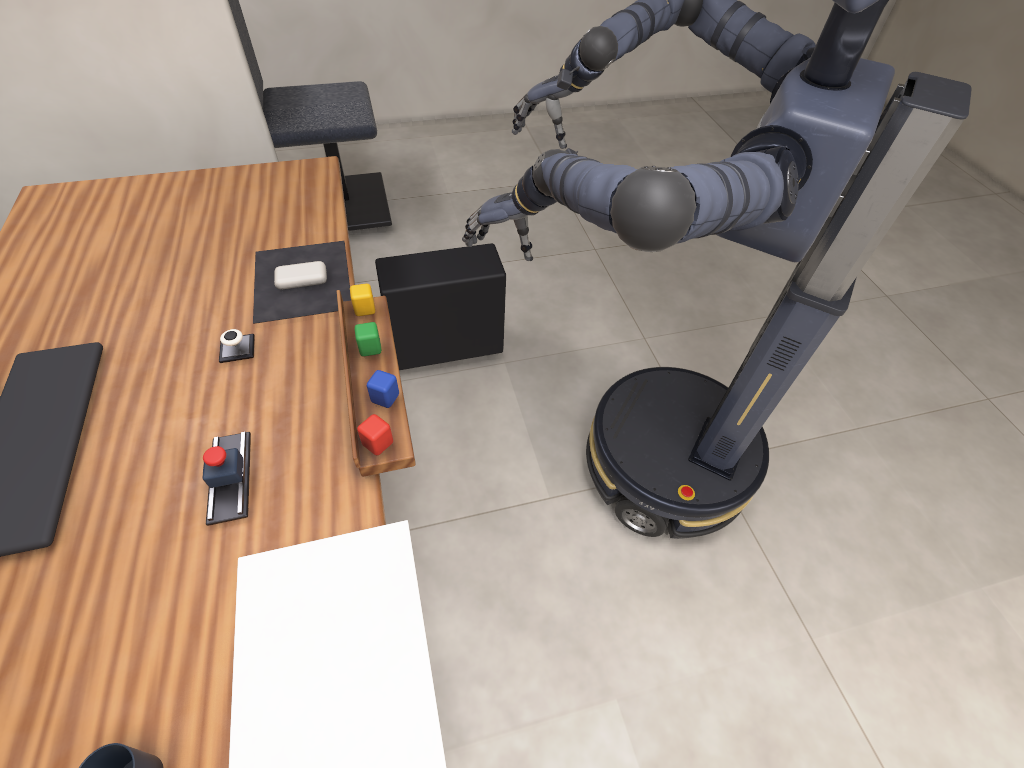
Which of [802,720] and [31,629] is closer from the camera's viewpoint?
[31,629]

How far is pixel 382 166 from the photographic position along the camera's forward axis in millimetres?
3012

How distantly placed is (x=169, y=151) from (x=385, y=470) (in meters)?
1.60

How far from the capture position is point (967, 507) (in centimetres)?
184.6

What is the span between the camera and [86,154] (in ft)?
5.97

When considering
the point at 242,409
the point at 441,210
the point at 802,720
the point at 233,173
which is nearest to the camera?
the point at 242,409

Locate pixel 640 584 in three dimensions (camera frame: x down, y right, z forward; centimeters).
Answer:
(60.1, 38.5, 164.4)

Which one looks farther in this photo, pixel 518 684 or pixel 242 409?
pixel 518 684

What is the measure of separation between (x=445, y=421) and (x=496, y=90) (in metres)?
2.34

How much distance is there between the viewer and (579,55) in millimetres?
1062

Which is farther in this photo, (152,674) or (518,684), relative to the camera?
(518,684)

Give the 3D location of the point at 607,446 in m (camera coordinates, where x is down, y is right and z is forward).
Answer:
(0.187, 0.285, 1.635)

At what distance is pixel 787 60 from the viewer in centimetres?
108.0

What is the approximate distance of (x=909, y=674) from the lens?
1.52m

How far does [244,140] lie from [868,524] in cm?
247.9

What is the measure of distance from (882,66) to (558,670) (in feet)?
5.00

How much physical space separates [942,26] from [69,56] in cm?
439.4

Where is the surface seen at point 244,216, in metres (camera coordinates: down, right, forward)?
(-0.452, -0.722, 1.479)

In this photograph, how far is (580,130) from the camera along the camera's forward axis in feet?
10.97

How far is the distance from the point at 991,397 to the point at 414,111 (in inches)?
126.05

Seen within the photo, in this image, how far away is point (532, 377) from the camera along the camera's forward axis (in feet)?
6.97

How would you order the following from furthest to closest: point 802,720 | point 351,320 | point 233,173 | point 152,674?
point 233,173, point 802,720, point 351,320, point 152,674

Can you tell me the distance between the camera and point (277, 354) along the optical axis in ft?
3.88
